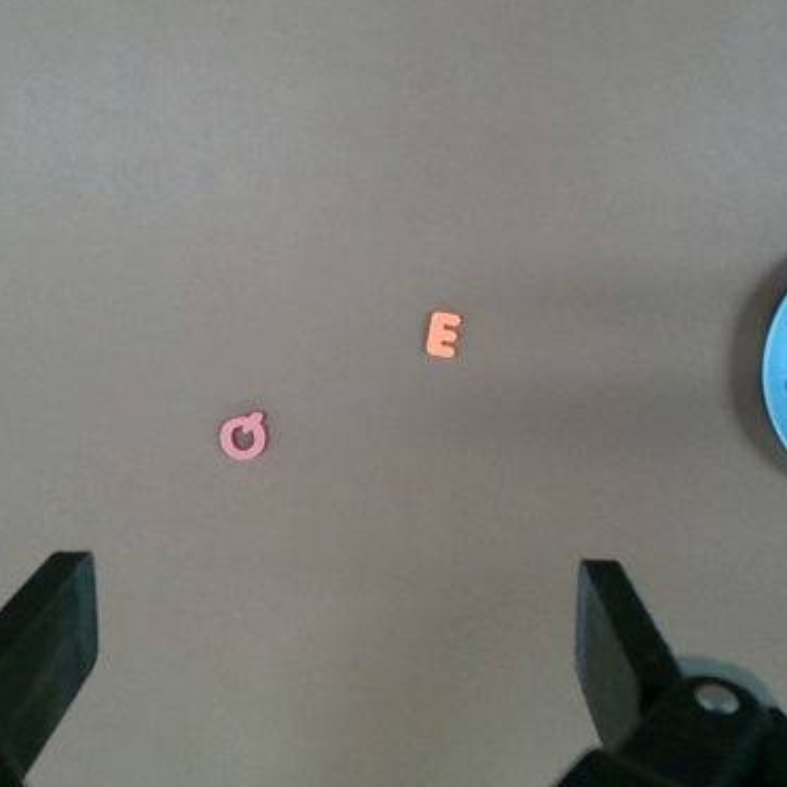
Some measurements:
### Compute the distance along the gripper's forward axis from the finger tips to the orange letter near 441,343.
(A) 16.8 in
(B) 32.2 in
(A) 16.8 in

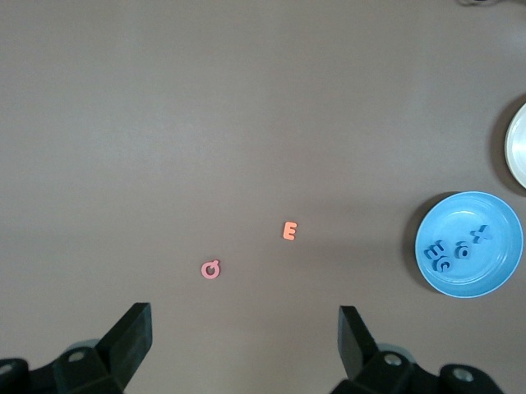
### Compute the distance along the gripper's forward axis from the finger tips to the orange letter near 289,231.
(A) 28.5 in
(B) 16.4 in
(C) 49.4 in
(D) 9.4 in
(B) 16.4 in

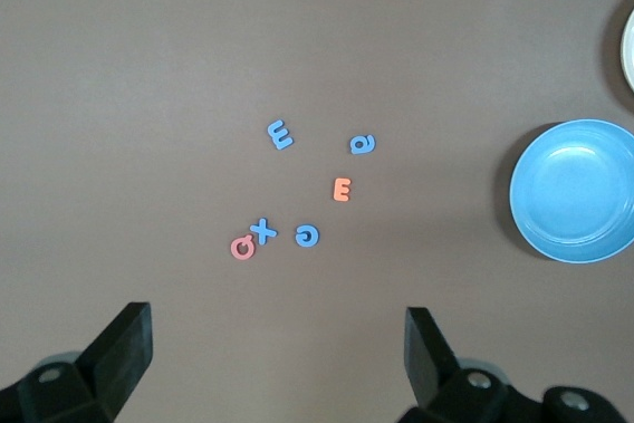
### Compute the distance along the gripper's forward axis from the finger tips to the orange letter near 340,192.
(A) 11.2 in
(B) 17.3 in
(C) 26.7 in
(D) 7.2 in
(B) 17.3 in

